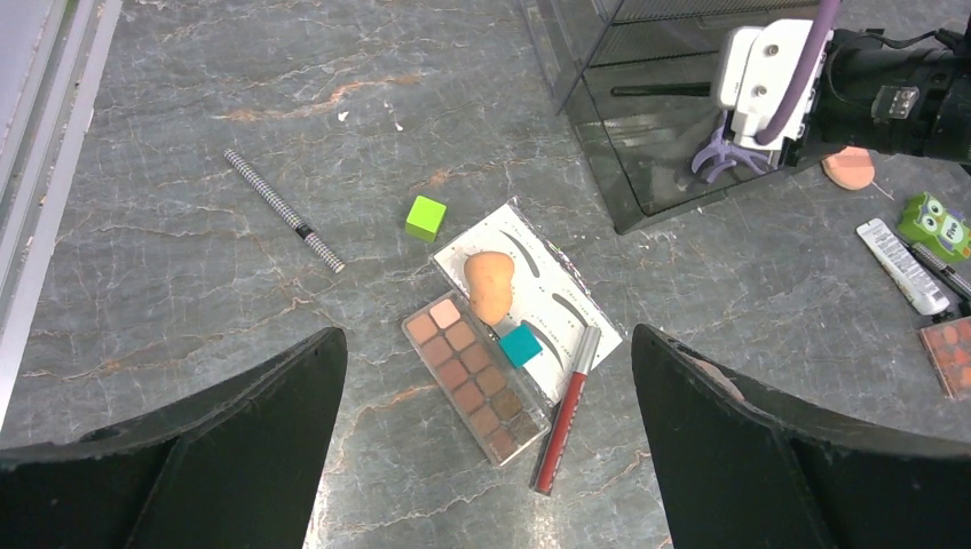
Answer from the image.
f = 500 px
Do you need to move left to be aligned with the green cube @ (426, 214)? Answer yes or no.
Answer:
Yes
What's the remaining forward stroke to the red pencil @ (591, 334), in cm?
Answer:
Approximately 13.4 centimetres
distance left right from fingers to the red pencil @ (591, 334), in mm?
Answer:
Right by 81 millimetres
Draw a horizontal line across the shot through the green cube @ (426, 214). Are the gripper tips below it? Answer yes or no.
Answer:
Yes
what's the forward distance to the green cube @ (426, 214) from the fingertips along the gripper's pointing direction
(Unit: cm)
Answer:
Approximately 19.9 centimetres
